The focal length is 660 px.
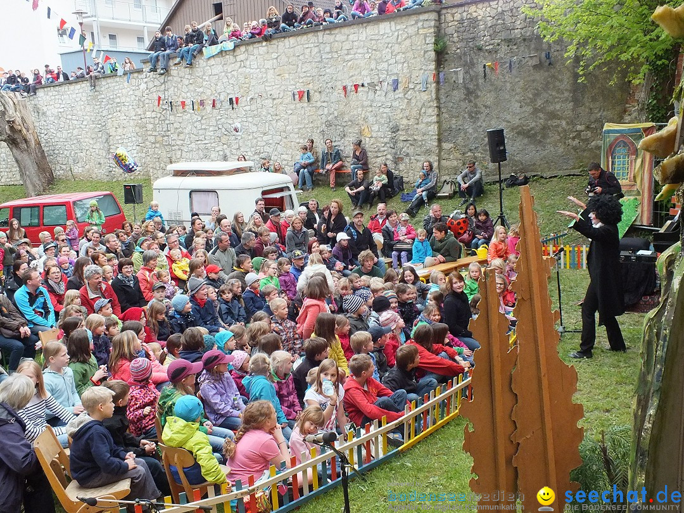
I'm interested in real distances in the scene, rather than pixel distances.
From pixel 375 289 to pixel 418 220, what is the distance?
7857 mm

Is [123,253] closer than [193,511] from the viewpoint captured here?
No

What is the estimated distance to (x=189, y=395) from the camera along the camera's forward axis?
15.1 feet

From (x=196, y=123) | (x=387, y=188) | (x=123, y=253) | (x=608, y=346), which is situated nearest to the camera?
(x=608, y=346)

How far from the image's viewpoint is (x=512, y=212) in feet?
47.2

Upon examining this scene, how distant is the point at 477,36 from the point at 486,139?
246 centimetres

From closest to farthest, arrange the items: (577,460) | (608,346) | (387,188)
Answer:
1. (577,460)
2. (608,346)
3. (387,188)

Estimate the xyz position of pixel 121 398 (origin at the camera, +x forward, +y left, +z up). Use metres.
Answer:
(4.77, 1.60, -1.03)

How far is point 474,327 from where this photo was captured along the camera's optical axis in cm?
326

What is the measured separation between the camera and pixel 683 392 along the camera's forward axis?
8.13 ft

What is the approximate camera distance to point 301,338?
7191mm

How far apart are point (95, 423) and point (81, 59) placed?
122 ft

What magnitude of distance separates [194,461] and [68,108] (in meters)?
24.4

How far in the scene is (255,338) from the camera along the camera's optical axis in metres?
6.21

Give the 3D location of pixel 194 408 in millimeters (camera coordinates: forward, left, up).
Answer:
(4441, 1001, -1031)

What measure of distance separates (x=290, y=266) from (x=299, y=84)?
1080 centimetres

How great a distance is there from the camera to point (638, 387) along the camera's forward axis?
2713 millimetres

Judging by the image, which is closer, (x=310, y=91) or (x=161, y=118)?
(x=310, y=91)

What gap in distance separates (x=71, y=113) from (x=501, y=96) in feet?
57.7

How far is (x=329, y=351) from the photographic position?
6176mm

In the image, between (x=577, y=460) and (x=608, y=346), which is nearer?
(x=577, y=460)

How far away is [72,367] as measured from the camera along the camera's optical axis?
5.68 metres

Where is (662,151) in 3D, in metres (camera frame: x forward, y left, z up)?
(2.69, -1.31, 0.43)
